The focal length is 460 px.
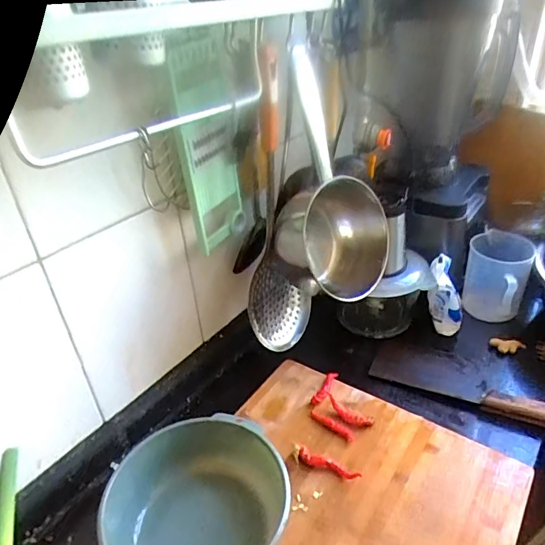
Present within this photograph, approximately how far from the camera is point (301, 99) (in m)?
0.63

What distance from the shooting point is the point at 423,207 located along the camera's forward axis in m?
0.84

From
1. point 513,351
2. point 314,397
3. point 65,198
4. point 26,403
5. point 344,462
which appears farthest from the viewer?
point 513,351

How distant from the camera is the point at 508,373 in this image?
0.77 m

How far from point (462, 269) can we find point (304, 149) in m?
0.44

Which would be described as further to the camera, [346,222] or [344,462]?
[346,222]

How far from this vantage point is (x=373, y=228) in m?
0.72

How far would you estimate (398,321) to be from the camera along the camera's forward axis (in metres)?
0.86

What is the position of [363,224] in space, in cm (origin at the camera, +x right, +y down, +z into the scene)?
(14.2, -7.5, 71.0)

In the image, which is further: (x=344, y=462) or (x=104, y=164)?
(x=344, y=462)

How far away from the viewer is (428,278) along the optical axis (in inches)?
32.53

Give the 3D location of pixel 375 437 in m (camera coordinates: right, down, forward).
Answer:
(0.147, 0.236, 0.651)

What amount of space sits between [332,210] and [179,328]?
309 mm

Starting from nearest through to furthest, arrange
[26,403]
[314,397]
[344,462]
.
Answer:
1. [26,403]
2. [344,462]
3. [314,397]

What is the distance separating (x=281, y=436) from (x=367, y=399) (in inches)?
5.83

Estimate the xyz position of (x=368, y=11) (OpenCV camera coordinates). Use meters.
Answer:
(0.150, -0.408, 0.714)

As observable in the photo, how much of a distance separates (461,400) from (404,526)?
0.24m

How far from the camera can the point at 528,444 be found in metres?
0.66

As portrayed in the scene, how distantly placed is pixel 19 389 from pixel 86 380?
0.08 meters

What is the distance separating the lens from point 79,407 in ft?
1.99

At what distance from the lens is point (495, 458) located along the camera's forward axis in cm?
60.5

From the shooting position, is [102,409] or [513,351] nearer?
[102,409]

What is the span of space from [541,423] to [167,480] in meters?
0.53
